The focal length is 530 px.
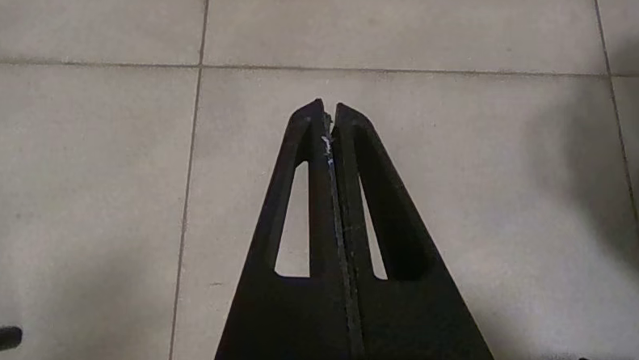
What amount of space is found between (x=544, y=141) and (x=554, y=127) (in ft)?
0.083

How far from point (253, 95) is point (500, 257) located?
0.393 m

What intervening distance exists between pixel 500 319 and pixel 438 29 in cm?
40.6

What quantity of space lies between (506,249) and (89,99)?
23.73 inches

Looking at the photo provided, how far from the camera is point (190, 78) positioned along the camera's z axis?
2.451 ft

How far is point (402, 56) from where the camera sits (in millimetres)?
768

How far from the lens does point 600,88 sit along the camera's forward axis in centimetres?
76.3

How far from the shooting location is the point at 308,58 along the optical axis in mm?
762

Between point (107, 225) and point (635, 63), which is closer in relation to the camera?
point (107, 225)

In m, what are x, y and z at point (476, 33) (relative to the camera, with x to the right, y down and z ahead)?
(0.228, -0.215, 0.780)

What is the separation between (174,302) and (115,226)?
0.128 m

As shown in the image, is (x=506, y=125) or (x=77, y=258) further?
(x=506, y=125)

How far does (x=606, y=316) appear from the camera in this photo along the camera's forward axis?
2.259 feet

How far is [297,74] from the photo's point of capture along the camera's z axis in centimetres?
75.5

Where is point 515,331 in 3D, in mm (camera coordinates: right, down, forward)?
(239, 183, 681)

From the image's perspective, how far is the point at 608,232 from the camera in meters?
0.714

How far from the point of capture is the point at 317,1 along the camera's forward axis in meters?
0.785

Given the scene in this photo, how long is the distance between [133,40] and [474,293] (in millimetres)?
586

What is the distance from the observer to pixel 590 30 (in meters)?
0.785

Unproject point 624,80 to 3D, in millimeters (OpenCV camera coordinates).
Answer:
(427, -141, 767)
